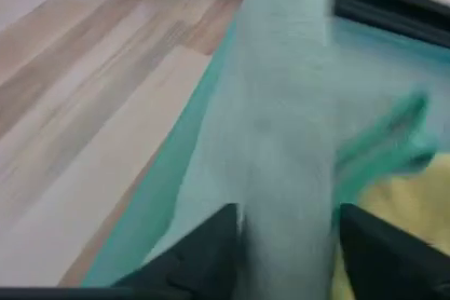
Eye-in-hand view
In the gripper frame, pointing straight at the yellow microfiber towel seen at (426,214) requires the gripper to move down.
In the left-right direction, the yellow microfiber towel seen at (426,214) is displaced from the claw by 7.7 cm to the right.
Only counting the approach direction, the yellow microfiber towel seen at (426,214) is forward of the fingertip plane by 6.1 cm.
